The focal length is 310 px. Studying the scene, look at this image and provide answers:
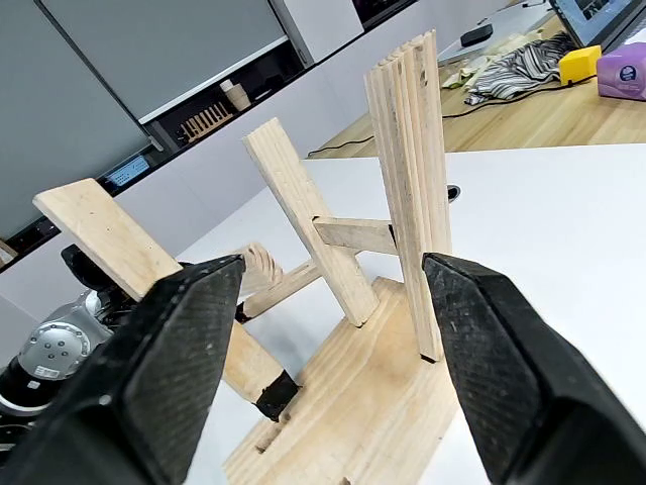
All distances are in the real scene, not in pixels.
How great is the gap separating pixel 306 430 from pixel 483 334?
0.799 ft

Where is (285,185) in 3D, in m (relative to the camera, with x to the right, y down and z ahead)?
(-0.038, -0.058, 0.263)

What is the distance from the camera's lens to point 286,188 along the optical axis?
0.865 ft

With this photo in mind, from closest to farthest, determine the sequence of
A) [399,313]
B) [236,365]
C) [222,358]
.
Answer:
1. [222,358]
2. [236,365]
3. [399,313]

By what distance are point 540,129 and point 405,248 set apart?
472 mm

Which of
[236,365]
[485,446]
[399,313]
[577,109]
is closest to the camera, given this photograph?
[485,446]

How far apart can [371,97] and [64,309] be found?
358 mm

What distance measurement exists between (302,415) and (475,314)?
0.249m

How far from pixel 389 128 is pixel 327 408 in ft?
0.753

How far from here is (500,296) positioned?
65 mm

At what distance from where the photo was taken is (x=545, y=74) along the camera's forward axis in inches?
23.97

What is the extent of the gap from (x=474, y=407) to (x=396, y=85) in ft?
0.417

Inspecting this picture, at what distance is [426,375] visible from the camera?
0.259 meters

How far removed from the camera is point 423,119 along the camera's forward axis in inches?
5.85

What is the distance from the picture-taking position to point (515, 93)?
636mm

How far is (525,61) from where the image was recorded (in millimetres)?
646

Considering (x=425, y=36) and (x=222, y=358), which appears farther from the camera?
(x=425, y=36)

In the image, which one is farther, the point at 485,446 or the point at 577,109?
the point at 577,109

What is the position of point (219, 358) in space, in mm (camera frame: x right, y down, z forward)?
(-31, 29, 85)

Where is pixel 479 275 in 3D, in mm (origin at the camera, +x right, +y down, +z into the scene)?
(36, 5, 72)

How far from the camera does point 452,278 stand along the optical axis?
0.082 meters

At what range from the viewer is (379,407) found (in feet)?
0.830

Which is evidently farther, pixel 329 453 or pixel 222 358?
pixel 329 453
